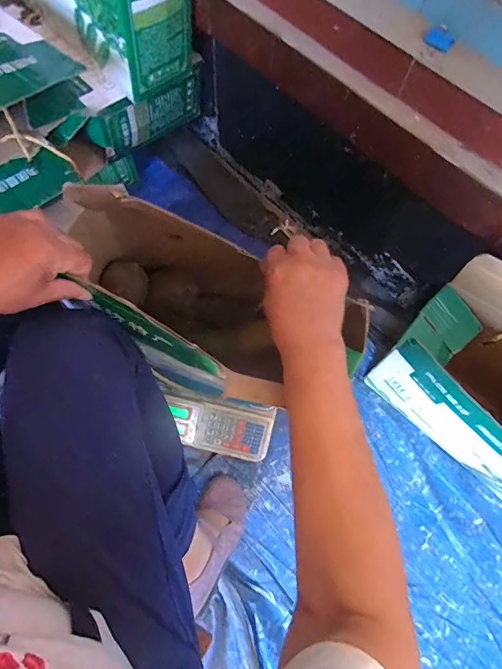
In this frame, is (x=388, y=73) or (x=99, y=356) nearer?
(x=99, y=356)

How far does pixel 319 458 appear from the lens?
11.97 inches

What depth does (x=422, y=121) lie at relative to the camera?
1.717 feet

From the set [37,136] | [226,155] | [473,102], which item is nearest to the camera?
[473,102]

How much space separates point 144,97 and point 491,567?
1039 millimetres

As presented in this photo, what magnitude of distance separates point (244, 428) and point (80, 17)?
72.8 centimetres

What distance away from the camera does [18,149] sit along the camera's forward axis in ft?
2.087

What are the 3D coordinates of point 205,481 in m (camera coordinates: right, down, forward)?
(-0.086, 0.277, 0.734)

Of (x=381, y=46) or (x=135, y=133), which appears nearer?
(x=381, y=46)

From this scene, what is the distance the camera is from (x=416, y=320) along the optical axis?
1.885 ft

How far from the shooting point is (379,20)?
0.501 metres

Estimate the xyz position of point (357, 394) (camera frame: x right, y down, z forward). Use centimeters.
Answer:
(22.2, 12.6, 80.9)

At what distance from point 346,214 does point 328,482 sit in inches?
27.06

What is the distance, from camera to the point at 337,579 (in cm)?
26.0

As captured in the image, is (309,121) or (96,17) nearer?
(96,17)

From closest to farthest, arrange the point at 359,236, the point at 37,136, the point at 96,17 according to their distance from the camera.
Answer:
1. the point at 96,17
2. the point at 37,136
3. the point at 359,236

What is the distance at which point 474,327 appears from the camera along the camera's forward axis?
585 mm

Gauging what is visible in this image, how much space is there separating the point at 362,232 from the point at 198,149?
1.498 ft

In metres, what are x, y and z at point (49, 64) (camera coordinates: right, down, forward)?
(-0.279, -0.375, 0.538)

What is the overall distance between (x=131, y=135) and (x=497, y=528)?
101.2 centimetres

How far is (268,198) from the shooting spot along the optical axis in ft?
3.099

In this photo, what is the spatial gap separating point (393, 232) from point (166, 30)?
1.741 feet

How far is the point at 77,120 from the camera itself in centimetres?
68.1
